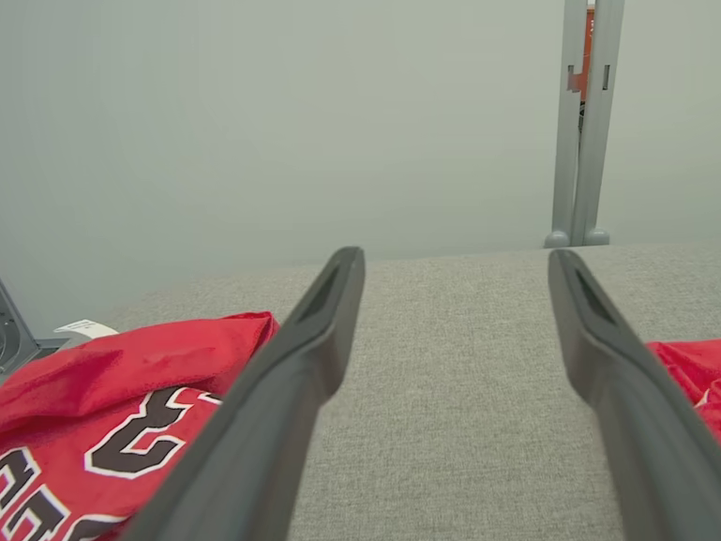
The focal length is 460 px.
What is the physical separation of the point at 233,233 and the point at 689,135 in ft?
2.385

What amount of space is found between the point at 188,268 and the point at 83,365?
23.22 inches

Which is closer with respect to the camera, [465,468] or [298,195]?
[465,468]

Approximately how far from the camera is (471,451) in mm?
244

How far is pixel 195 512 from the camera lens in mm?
59

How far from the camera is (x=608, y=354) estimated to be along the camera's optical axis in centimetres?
7.0

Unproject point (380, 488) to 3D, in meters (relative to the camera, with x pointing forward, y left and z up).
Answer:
(0.239, -0.011, -0.109)

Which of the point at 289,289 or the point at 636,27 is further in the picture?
the point at 636,27

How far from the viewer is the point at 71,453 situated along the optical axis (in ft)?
0.788

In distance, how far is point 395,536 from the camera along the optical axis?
8.57 inches

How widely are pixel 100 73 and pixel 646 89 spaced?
0.770 metres

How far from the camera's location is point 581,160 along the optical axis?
0.643 m

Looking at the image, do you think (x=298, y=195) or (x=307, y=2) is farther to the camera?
(x=298, y=195)

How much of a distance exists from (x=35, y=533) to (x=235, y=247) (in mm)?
612

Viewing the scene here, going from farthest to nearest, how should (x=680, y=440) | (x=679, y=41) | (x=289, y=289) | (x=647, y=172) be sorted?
1. (x=647, y=172)
2. (x=679, y=41)
3. (x=289, y=289)
4. (x=680, y=440)

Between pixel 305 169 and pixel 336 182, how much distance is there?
0.162 feet

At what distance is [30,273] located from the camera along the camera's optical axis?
2.882 feet

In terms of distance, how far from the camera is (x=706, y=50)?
1.755 feet

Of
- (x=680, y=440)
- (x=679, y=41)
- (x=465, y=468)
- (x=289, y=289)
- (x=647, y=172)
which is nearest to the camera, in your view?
(x=680, y=440)

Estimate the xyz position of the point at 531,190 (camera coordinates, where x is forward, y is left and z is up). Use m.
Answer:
(0.676, -0.266, 0.124)

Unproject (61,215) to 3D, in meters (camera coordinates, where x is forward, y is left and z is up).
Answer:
(0.810, 0.472, 0.091)

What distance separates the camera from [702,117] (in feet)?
1.900

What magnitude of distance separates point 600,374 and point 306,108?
2.143 feet
